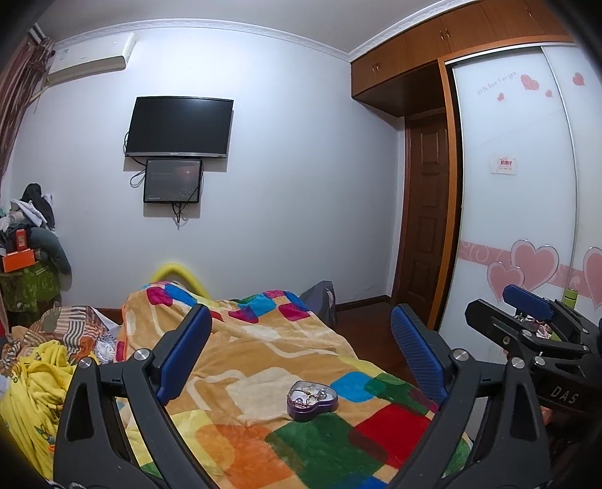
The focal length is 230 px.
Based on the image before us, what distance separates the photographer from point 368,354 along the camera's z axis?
4.807 ft

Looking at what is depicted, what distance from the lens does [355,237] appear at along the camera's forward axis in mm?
2085

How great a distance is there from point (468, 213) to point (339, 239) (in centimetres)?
115.6

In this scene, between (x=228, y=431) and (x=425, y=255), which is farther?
(x=425, y=255)

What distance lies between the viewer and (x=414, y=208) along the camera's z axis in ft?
6.727

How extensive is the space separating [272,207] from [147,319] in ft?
4.049

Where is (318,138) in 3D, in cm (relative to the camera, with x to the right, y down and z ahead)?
(13.8, -85.7, 176.3)

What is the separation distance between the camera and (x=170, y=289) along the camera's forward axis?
2.600ft

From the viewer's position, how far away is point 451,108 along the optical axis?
967mm

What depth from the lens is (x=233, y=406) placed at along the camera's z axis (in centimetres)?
36.4

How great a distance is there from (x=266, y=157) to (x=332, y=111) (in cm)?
75.1

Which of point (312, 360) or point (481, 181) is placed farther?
point (481, 181)

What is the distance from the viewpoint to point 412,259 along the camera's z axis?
2088mm

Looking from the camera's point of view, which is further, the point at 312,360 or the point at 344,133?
the point at 344,133

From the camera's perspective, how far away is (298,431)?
0.312 meters

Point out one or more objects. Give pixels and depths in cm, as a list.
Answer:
- television (178, 126): 123.4 cm
- purple heart-shaped tin (312, 400): 38.0 cm
- colourful blanket (263, 361): 51.2 cm

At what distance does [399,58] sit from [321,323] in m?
1.890

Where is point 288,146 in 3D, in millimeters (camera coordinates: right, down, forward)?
(-99, -741, 1670)
